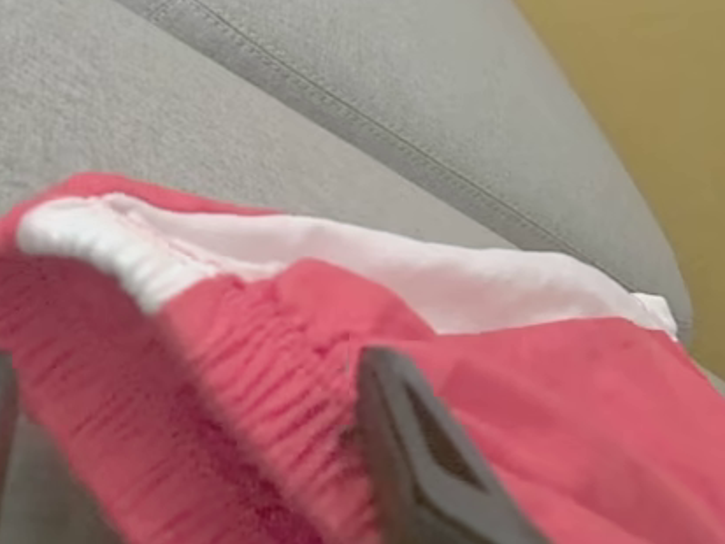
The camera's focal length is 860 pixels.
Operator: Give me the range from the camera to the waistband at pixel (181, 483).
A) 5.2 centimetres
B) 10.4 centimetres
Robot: B
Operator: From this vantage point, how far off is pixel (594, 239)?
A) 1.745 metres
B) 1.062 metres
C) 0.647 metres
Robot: C
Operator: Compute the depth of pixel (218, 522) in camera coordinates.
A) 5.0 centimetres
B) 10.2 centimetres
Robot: B
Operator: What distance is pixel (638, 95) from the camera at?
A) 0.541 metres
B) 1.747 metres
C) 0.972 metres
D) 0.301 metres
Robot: C
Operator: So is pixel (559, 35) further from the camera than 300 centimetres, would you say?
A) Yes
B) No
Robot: B
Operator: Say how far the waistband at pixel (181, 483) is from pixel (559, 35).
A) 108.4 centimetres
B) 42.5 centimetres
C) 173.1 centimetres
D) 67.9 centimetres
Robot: A
